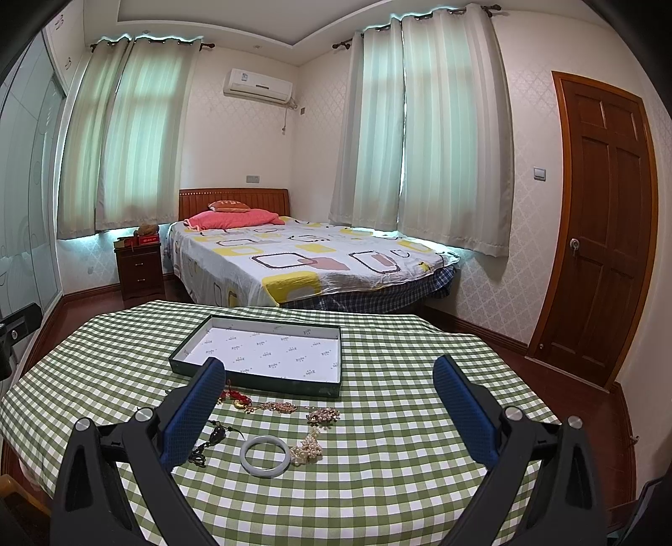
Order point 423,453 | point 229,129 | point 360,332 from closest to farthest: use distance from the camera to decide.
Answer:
1. point 423,453
2. point 360,332
3. point 229,129

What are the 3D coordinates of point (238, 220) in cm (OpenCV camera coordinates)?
(-82.4, -64.2, 225.4)

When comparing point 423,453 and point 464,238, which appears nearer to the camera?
point 423,453

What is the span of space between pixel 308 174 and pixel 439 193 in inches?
67.30

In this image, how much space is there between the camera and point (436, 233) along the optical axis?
66.70 inches

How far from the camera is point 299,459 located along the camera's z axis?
0.289 m

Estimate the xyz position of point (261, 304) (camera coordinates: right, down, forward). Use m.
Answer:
(-0.207, 0.049, 0.797)

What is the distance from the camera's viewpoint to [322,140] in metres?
2.531

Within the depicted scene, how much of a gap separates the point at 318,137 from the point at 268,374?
282.0 centimetres

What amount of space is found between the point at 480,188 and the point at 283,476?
1797mm

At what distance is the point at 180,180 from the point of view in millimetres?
2213

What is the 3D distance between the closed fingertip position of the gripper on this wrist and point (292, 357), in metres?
0.419

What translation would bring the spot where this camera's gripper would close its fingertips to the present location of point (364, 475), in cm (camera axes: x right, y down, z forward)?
(4.8, 20.6, 13.8)

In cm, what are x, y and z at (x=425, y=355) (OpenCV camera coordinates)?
(22.9, 15.6, 55.4)

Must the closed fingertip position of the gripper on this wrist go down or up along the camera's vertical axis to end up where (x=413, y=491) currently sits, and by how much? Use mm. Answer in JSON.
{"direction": "down", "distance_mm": 221}

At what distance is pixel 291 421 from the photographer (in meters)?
0.362

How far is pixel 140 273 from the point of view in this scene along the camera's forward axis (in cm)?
187.8

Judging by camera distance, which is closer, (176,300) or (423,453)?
(423,453)

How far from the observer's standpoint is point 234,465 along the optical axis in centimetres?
26.7

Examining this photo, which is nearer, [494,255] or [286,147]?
[494,255]

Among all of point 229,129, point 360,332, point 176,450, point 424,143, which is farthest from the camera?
point 229,129

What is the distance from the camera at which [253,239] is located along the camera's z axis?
1.596 metres

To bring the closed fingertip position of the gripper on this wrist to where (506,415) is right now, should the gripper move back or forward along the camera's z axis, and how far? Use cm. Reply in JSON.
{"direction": "back", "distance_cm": 6.7}

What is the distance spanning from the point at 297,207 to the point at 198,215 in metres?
1.251

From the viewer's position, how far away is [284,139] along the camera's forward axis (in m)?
2.859

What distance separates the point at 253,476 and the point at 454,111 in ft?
6.856

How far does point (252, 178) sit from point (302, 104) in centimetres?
117.5
